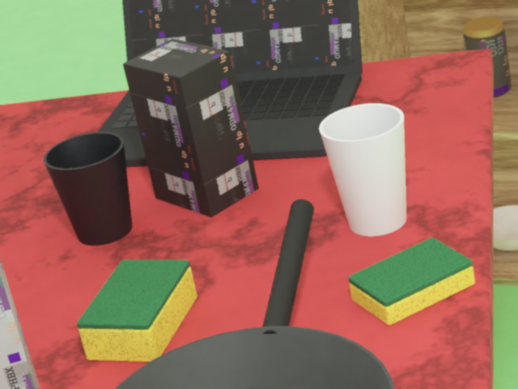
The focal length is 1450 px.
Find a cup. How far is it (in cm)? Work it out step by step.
Pixel: (368, 165)
Edges: (361, 105), (366, 235)
Size in the image = √((366 - 361)² + (235 - 105)²) = 130 px
Real size ≈ 12.7 cm
Depth = focal length · real size / size in the image = 1450 · 12.7 / 130 = 141.7 cm
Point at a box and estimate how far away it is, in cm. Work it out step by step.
Pixel: (192, 126)
Edges: (172, 39), (215, 215)
Size in the image = √((215 - 172)² + (215 - 39)²) = 181 px
Real size ≈ 18.9 cm
Depth = focal length · real size / size in the image = 1450 · 18.9 / 181 = 151.4 cm
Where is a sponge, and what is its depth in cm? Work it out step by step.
Pixel: (137, 310)
Edges: (84, 311), (187, 311)
Size in the image = 187 - 84 = 103 px
Real size ≈ 9.6 cm
Depth = focal length · real size / size in the image = 1450 · 9.6 / 103 = 135.1 cm
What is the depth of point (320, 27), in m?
1.739
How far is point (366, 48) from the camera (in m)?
2.698
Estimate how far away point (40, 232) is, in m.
1.536
